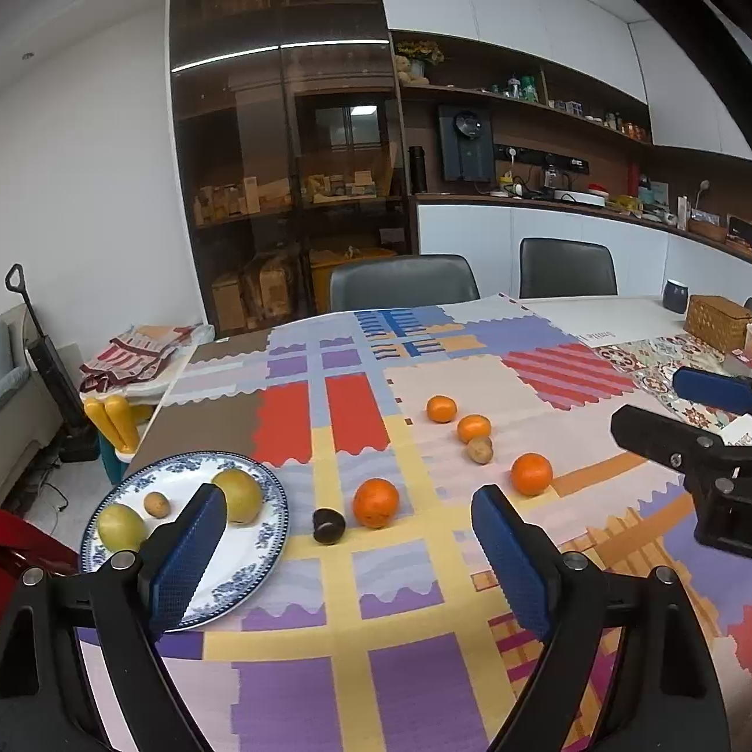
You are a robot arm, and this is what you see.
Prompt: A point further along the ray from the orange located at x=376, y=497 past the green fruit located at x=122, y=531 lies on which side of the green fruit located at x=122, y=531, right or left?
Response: left

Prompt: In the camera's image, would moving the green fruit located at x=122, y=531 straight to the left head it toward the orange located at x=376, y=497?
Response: no

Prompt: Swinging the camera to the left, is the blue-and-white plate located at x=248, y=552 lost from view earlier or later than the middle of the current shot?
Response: later

